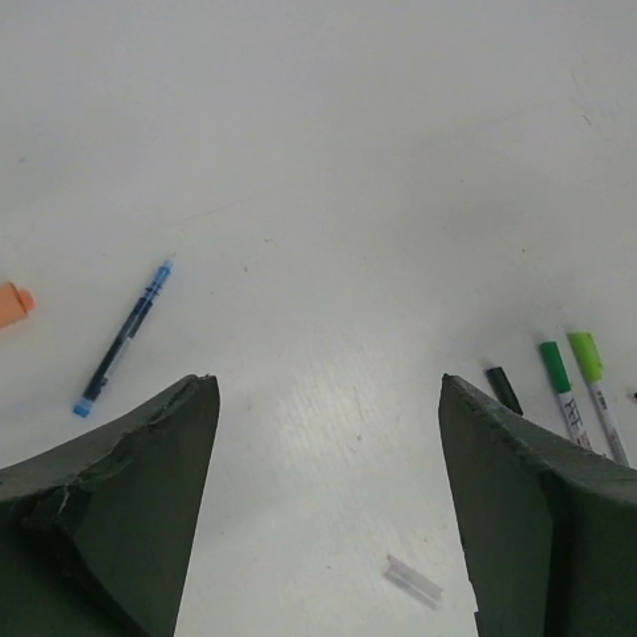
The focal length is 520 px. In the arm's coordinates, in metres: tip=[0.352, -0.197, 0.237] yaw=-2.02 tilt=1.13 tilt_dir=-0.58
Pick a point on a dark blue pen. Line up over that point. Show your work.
Dark blue pen: at (141, 311)
Going straight down, the gripper lands at: (249, 422)
Gap right in the image ≈ -0.075 m
Gap up in the image ≈ 0.071 m
Image right, in the arm's axes = (cos(yaw), sin(yaw)) = (cos(-2.02), sin(-2.02)) = (-0.434, -0.901)
Image up, in the arm's axes = (-sin(yaw), cos(yaw)) = (0.901, -0.434)
Move = gap right × image right + gap up × image up = -0.075 × (-0.434, -0.901) + 0.071 × (0.901, -0.434) = (0.097, 0.037) m
Target = tip + move = (0.352, -0.197) + (0.097, 0.037) = (0.449, -0.160) m
Length of the move = √(0.097² + 0.037²) = 0.104 m
Lined up already (within 0.02 m)? 0.104 ≥ 0.02, so no
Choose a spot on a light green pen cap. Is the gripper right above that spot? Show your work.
Light green pen cap: at (583, 344)
Going straight down, the gripper lands at: (249, 422)
Gap right in the image ≈ 0.263 m
Gap up in the image ≈ 0.065 m
Image right, in the arm's axes = (cos(yaw), sin(yaw)) = (cos(-2.02), sin(-2.02)) = (-0.434, -0.901)
Image up, in the arm's axes = (-sin(yaw), cos(yaw)) = (0.901, -0.434)
Move = gap right × image right + gap up × image up = 0.263 × (-0.434, -0.901) + 0.065 × (0.901, -0.434) = (-0.056, -0.265) m
Target = tip + move = (0.352, -0.197) + (-0.056, -0.265) = (0.296, -0.462) m
Length of the move = √((-0.056)² + (-0.265)²) = 0.271 m
Lined up (within 0.02 m)? 0.271 ≥ 0.02, so no
